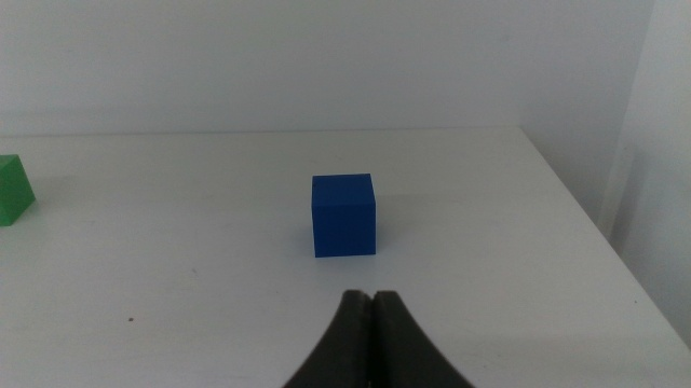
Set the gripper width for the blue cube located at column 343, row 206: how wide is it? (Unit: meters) It measures about 0.049 meters.
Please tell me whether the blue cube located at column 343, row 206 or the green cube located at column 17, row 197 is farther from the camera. It's the green cube.
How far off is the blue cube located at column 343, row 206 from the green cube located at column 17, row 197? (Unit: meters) I'd say 0.330 meters.
